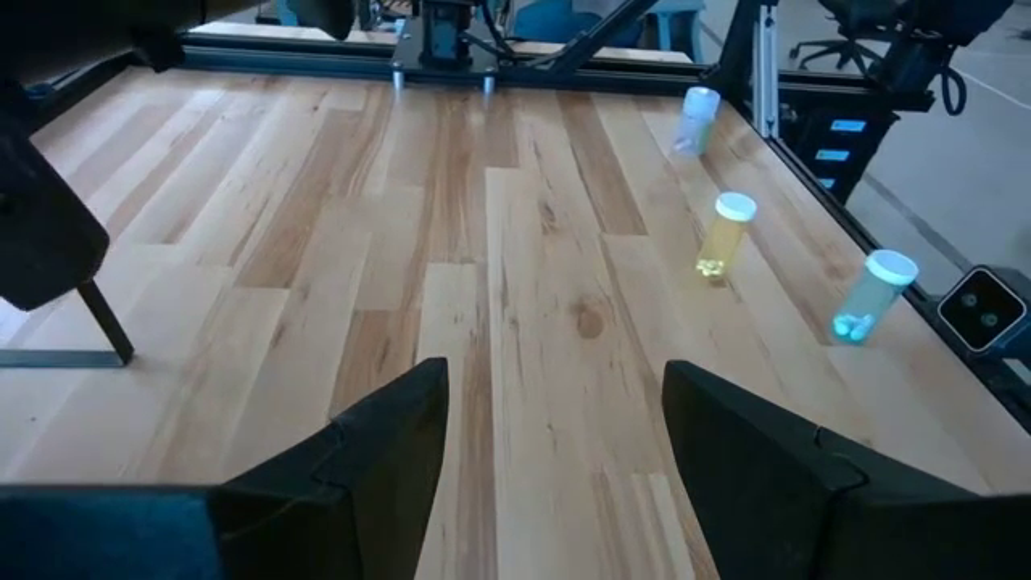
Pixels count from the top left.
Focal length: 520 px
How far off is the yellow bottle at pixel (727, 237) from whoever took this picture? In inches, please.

approximately 14.6 in

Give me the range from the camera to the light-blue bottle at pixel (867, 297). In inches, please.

approximately 13.2 in

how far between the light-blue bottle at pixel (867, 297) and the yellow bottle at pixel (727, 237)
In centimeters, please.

approximately 9.5 cm

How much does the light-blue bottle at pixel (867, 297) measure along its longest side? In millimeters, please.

approximately 68 mm

